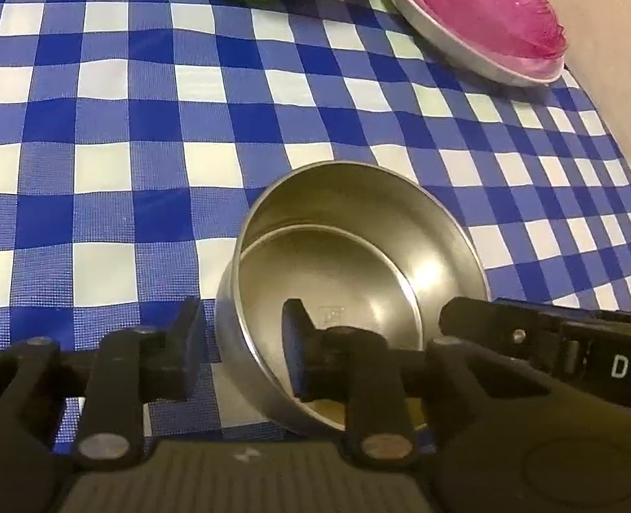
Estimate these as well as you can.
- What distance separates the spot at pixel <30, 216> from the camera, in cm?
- 18.5 cm
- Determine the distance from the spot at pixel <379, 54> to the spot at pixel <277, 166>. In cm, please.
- 14.1 cm
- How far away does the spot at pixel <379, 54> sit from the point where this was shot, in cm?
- 32.3 cm
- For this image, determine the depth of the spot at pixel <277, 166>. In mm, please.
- 246 mm
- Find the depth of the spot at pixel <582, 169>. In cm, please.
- 37.3 cm
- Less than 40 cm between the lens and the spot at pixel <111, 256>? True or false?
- true
